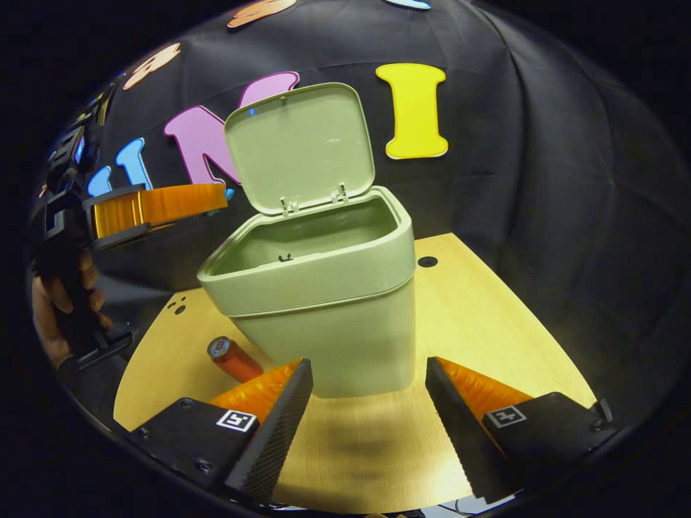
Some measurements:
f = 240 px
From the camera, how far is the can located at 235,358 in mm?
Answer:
323
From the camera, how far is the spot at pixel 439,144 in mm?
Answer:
466
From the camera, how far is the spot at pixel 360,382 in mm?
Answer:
261
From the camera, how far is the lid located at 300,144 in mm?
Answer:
279
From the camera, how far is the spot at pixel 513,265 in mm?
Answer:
616
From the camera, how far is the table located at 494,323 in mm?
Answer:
346
